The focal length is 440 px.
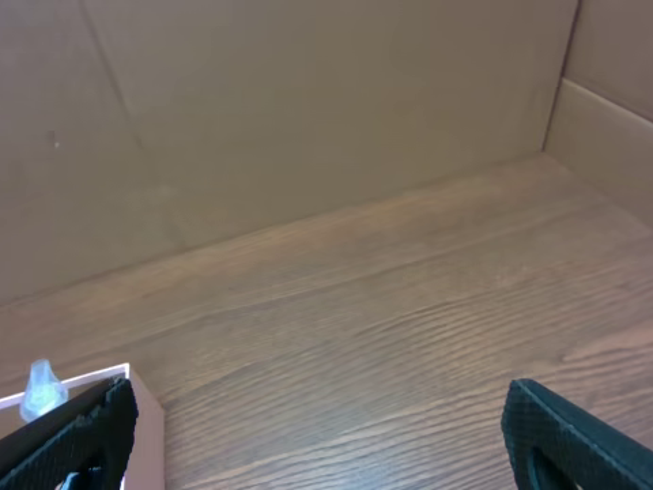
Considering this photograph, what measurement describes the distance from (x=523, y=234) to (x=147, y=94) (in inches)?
21.74

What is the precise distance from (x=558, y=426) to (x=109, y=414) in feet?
0.268

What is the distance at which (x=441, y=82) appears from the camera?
2.168 ft

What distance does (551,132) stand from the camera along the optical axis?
0.782m

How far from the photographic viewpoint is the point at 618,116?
2.136ft

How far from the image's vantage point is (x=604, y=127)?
0.678m

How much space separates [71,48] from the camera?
1.600ft

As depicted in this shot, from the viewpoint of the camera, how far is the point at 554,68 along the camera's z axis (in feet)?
2.316

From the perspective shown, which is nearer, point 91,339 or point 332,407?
point 332,407

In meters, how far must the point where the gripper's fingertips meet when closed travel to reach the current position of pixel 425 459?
0.405

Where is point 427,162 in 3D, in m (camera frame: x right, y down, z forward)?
(0.171, -0.139, 0.753)

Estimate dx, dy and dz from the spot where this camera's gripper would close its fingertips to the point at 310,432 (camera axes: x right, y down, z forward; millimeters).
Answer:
(-14, 168, 382)

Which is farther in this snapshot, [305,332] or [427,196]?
[427,196]

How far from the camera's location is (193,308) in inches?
24.54

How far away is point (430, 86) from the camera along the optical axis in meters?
0.660

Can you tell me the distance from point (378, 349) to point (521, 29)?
502 mm

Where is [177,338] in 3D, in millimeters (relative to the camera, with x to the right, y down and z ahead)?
(-201, 126, 588)

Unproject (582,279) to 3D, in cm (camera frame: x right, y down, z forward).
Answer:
(33.3, 4.5, 58.1)

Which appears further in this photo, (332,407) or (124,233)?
(124,233)

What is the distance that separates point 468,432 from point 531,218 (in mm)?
358

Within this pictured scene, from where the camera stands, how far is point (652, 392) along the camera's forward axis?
0.466 meters

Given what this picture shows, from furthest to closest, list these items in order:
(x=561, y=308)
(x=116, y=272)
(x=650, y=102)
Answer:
1. (x=116, y=272)
2. (x=650, y=102)
3. (x=561, y=308)

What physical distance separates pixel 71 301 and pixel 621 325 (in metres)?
0.750

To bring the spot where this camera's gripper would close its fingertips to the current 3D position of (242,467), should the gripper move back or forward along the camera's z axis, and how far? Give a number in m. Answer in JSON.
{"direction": "forward", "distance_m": 0.362}

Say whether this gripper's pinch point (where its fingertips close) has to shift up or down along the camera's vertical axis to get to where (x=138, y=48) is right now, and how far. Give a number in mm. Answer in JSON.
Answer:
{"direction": "up", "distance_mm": 266}

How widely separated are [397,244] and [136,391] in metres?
0.406

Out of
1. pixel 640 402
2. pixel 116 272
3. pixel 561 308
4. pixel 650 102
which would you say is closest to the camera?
pixel 640 402
